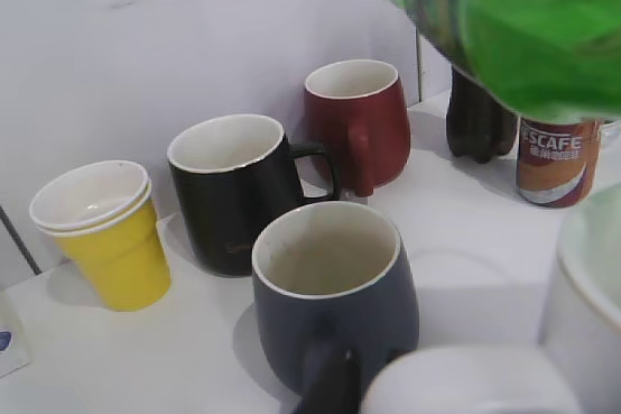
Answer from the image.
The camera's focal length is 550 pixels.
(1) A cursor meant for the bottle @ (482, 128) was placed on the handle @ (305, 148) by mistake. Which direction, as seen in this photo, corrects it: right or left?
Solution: right
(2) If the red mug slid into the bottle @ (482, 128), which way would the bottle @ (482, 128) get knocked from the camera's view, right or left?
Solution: right
